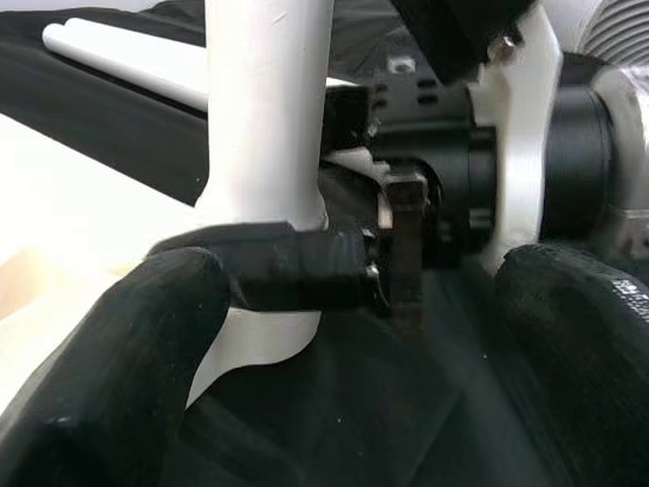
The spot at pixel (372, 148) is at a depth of 0.146 metres.
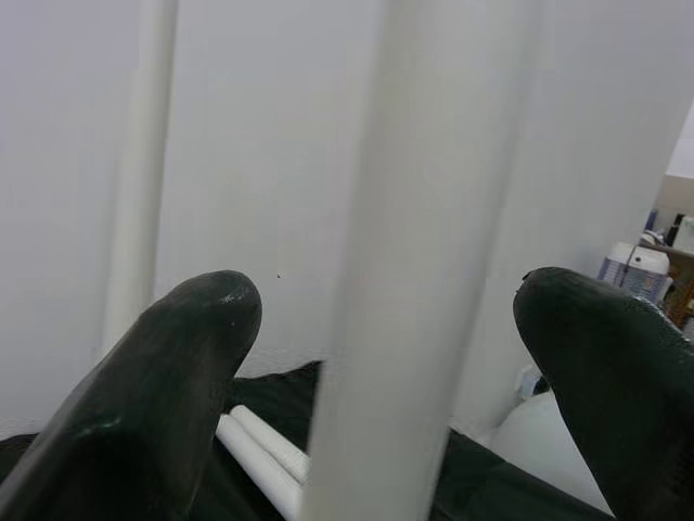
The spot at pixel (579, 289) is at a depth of 0.084 metres.
